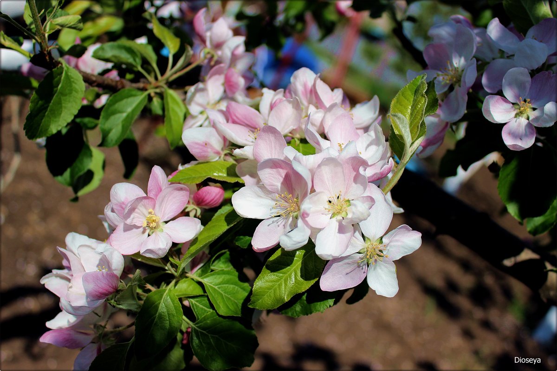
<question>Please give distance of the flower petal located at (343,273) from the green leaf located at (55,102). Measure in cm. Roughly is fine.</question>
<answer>About 16 centimetres</answer>
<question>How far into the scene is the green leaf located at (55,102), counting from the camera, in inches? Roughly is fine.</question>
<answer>About 12 inches</answer>
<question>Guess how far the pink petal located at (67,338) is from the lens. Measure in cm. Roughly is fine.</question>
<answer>About 27 centimetres</answer>
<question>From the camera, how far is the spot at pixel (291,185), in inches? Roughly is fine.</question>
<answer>About 10 inches</answer>
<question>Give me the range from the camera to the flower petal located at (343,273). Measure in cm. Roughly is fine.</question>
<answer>About 25 centimetres</answer>
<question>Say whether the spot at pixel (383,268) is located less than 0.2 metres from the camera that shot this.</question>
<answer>No</answer>
